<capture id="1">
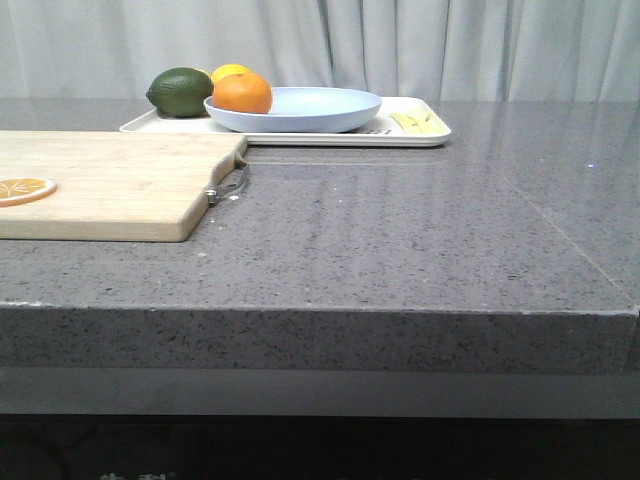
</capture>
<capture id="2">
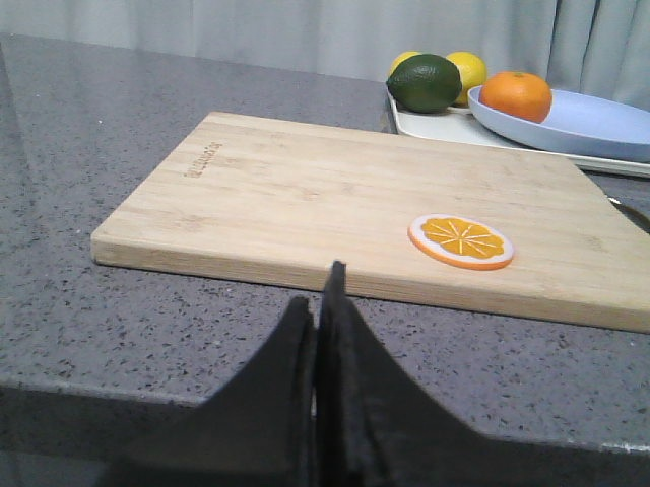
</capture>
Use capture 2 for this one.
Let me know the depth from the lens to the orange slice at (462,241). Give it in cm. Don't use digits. twenty-eight centimetres
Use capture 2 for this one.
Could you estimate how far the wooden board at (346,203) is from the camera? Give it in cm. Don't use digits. thirty-two centimetres
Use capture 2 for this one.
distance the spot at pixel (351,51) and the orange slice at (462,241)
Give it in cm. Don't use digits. fifty-four centimetres
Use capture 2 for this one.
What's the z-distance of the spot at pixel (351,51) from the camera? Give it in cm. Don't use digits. seventy-five centimetres
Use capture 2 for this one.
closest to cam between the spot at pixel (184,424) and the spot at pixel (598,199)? the spot at pixel (184,424)
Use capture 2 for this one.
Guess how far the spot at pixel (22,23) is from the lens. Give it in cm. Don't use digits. seventy-five centimetres
